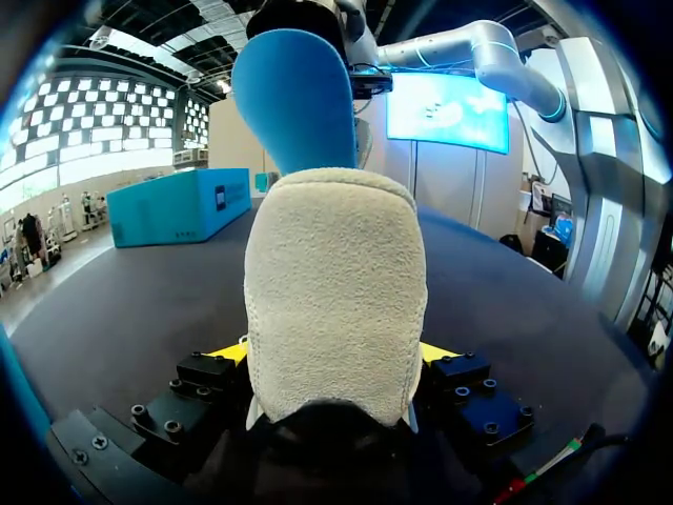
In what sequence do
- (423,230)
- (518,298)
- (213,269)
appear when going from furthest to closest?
(423,230) > (213,269) > (518,298)

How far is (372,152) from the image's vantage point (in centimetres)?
199.3

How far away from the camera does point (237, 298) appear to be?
216mm

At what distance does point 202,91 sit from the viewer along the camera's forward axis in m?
3.823

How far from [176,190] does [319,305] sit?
0.426 m

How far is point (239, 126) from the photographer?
2.027 meters

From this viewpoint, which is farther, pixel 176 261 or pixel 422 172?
pixel 422 172

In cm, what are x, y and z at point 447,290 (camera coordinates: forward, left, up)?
(23.4, -13.2, -3.9)

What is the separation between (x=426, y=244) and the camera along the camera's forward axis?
38.3 centimetres

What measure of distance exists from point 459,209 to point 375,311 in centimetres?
258.1

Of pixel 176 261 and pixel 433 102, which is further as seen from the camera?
pixel 433 102

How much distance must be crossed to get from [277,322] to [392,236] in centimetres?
3.8

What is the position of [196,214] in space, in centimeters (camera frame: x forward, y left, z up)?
(35.5, 26.0, 8.2)

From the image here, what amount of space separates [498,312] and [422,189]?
7.171ft

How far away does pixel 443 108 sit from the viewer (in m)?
1.337

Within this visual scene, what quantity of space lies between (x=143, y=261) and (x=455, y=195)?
100.53 inches

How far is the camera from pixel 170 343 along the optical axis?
0.141m

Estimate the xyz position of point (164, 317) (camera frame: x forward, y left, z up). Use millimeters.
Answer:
(171, 171, -60)

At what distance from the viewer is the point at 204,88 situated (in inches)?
149.96

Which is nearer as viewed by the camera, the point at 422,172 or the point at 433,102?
the point at 433,102

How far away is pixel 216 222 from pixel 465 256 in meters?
0.495

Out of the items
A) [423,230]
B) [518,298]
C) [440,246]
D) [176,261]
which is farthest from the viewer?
[423,230]

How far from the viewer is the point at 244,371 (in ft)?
0.249
